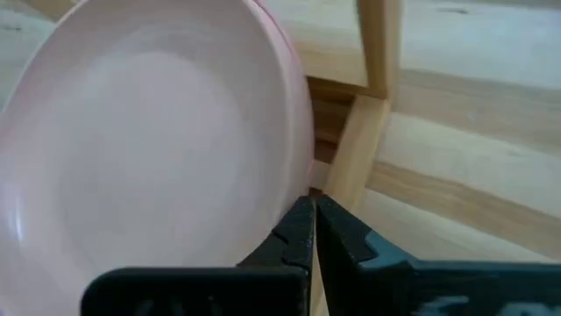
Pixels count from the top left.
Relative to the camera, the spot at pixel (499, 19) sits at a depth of 0.14 m.
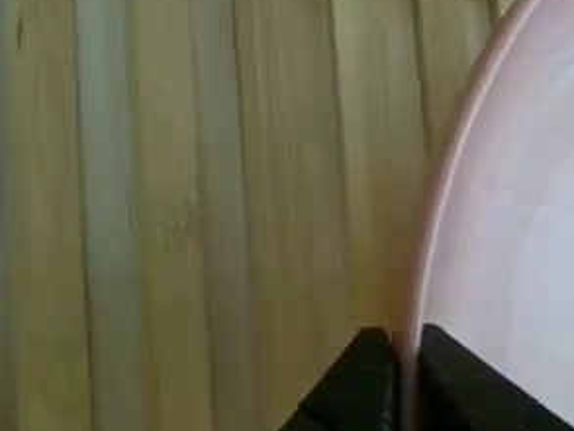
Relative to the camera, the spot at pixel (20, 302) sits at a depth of 0.14 m.
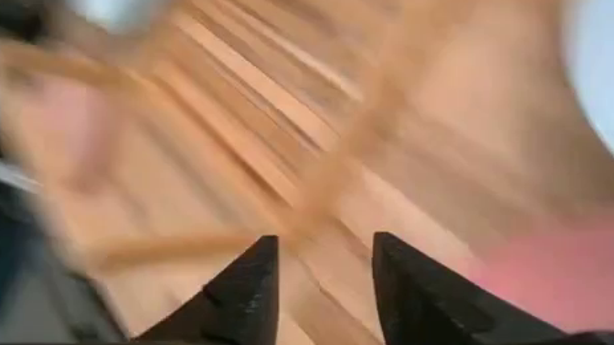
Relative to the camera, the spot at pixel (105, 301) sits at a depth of 0.48 m.
